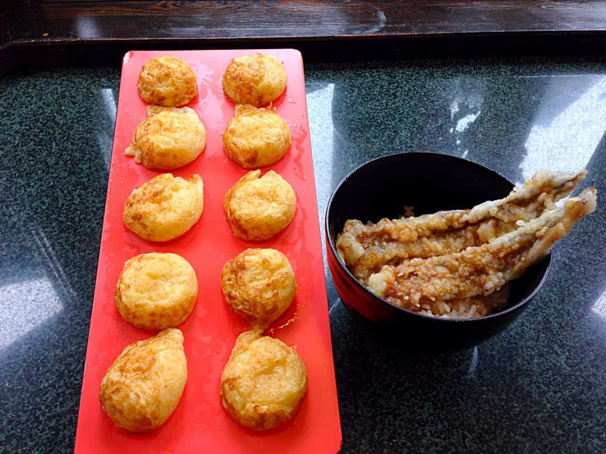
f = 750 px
What width must the gripper clear to close on the fried dough ball near <146, 381>?
About 37 millimetres.

I'm curious how wide the black lacquer bowl is.
112 millimetres, roughly.

The fried dough ball near <146, 381> or the battered fish fillet near <450, 226>: which one's larger?
Looks like the battered fish fillet.

